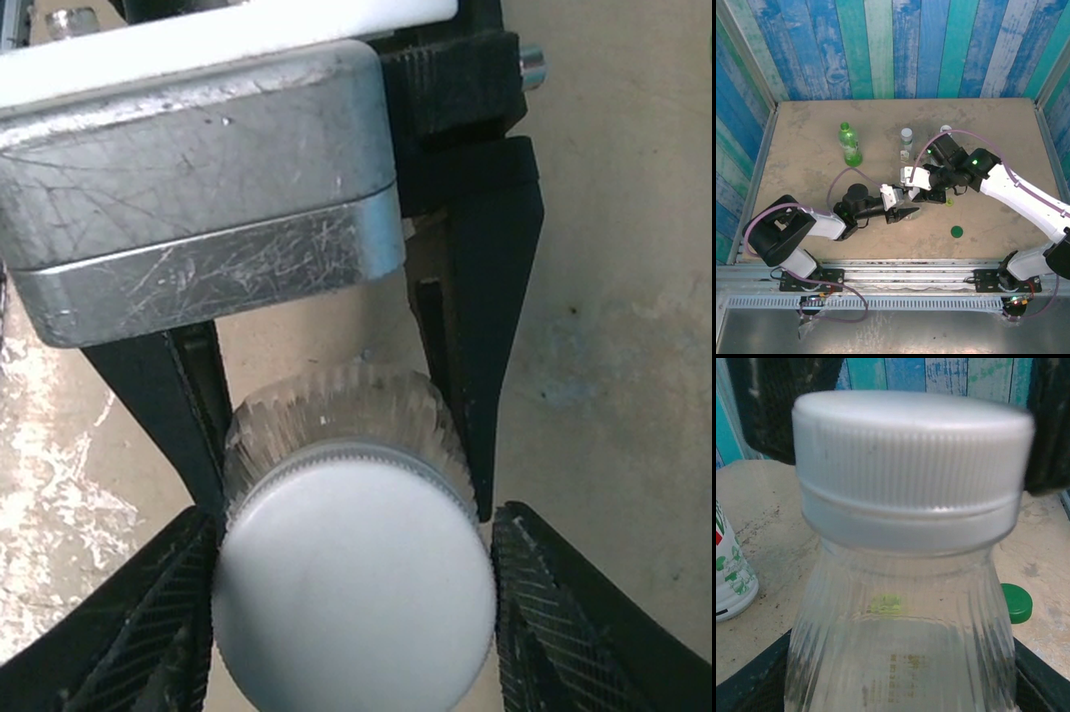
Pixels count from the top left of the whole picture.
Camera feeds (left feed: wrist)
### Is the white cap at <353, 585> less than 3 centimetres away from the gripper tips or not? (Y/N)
Y

